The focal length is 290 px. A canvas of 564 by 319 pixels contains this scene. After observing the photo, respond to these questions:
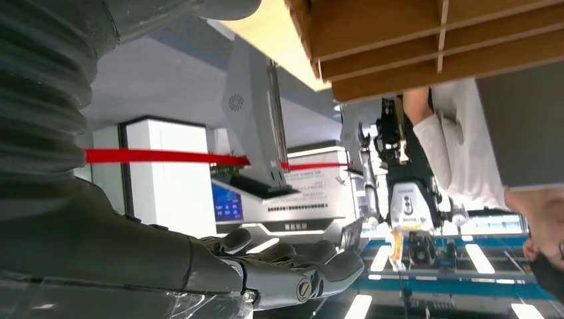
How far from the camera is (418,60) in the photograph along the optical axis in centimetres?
24.3

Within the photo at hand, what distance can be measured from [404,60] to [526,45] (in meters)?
0.097

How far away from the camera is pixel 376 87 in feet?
0.905

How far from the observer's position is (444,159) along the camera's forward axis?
88.5 cm

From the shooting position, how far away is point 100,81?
228.7 cm

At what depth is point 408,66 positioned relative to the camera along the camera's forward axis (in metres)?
0.265

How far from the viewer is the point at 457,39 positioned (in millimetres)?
229

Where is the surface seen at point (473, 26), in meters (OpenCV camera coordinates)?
(0.153, -0.109, 0.226)

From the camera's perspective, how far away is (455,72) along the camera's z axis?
0.824ft

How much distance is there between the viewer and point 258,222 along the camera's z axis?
956.0cm

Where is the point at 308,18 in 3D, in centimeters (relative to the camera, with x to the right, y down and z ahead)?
(2.3, -12.4, 24.6)

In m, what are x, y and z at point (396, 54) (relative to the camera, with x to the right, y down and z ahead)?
(0.099, -0.094, 0.245)

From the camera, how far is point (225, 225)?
10001mm
